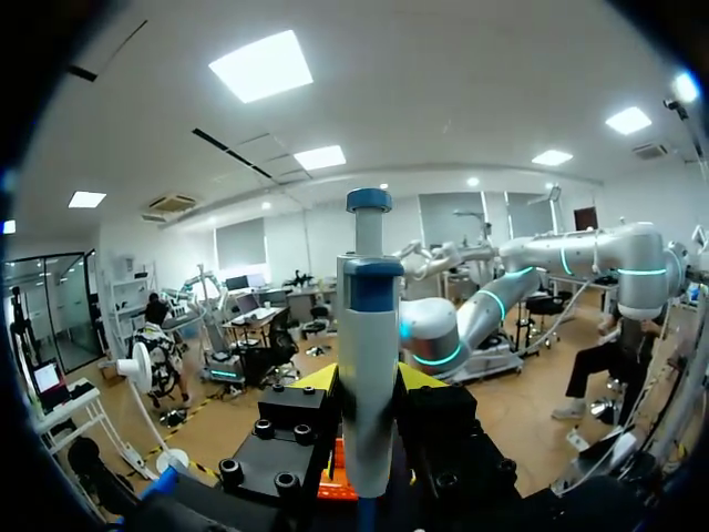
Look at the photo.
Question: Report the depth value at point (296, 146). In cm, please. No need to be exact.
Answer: 235 cm

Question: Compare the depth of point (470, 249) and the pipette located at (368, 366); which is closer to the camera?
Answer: the pipette located at (368, 366)

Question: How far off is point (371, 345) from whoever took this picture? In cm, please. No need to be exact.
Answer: 9 cm

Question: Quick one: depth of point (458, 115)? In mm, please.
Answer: 1892 mm

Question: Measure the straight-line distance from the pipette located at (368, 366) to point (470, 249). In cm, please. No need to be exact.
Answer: 203 cm

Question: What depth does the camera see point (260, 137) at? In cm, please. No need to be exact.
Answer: 195 cm

